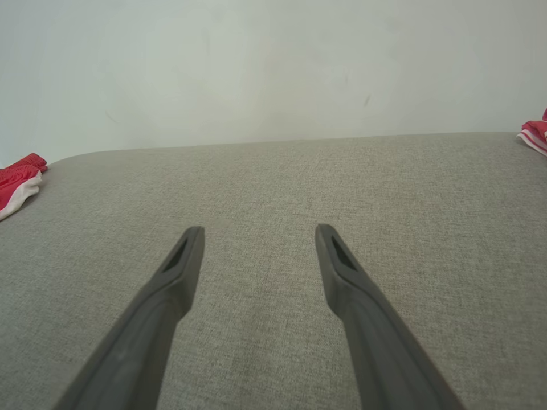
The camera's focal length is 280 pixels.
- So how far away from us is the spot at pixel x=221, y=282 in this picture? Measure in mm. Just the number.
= 173
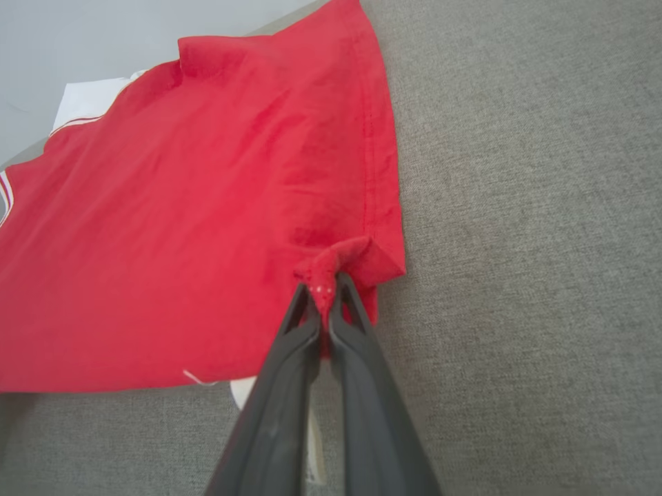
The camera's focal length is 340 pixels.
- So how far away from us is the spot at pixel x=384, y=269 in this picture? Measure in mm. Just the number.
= 137
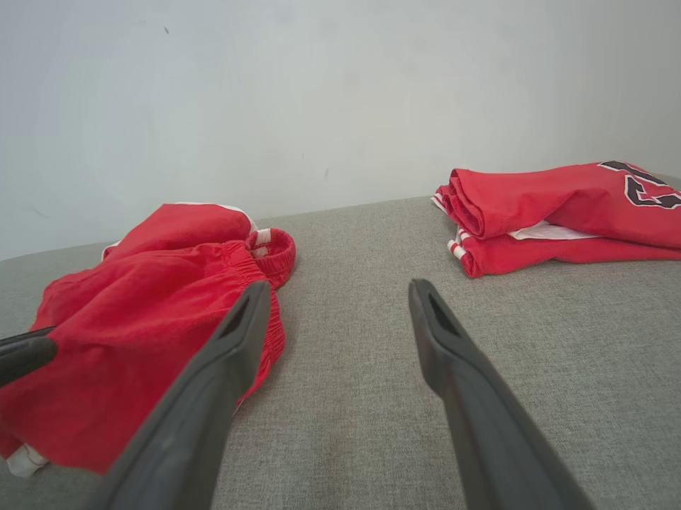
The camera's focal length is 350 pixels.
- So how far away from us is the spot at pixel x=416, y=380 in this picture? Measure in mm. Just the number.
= 199
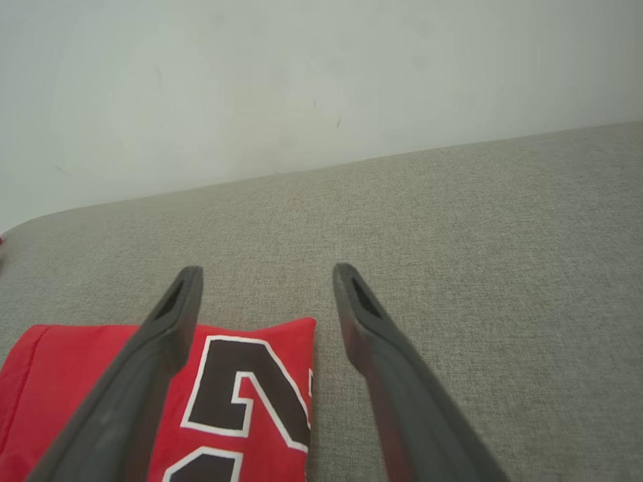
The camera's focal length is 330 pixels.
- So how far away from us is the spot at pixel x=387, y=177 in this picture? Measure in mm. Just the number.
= 332
